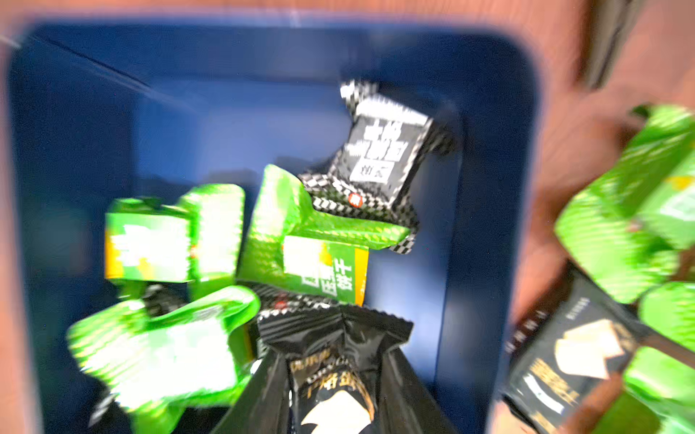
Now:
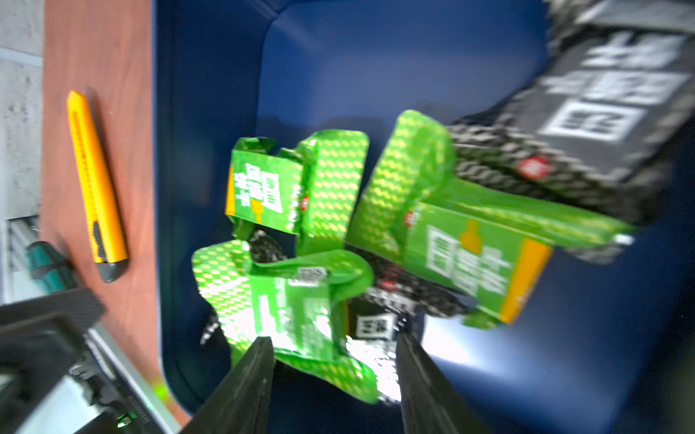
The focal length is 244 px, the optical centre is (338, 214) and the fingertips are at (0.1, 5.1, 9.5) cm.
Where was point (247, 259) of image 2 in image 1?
[140, 317]
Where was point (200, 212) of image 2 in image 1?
[75, 282]
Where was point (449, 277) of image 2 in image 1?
[318, 286]
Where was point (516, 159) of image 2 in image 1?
[345, 195]
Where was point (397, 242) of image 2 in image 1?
[281, 268]
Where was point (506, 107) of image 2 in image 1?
[333, 160]
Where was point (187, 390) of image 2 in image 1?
out of view
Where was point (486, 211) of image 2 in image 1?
[333, 234]
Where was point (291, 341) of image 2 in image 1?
[195, 383]
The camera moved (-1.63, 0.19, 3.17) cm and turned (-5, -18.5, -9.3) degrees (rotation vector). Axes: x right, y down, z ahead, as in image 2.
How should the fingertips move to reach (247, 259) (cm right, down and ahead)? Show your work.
In image 1: (140, 317)
Lens distortion: small
Without the rotation = (140, 317) rotated by (5, 18.5, 9.3) degrees = (240, 256)
Disparity in x = 240 - 247 = -7 px, too small to triangulate
Estimated depth ≈ 11.1 cm
Right of the camera ≈ -4.1 cm
Down from the camera ≈ 1.9 cm
Offset = (right, down, depth) - fingertips = (-4.1, 1.9, 11.1) - (0.1, 5.1, 9.5) = (-4.2, -3.2, 1.6) cm
If I closed now, would that point be between the fingertips? no
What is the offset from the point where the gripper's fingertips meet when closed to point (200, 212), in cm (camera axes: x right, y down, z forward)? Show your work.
In image 1: (75, 282)
Lens distortion: small
Without the rotation = (75, 282) rotated by (5, 18.5, 9.3) degrees = (203, 219)
Disparity in y = 219 - 212 = 7 px, too small to triangulate
Estimated depth ≈ 12.2 cm
Right of the camera = (x - centre x) × depth / focal length = (200 - 338) × 12.2 / 244 = -6.9 cm
Down from the camera = (y - centre y) × depth / focal length = (212 - 214) × 12.2 / 244 = -0.1 cm
Offset = (right, down, depth) - fingertips = (-6.9, -0.1, 12.2) - (0.1, 5.1, 9.5) = (-7.0, -5.2, 2.7) cm
If I closed now, would that point be between the fingertips? no
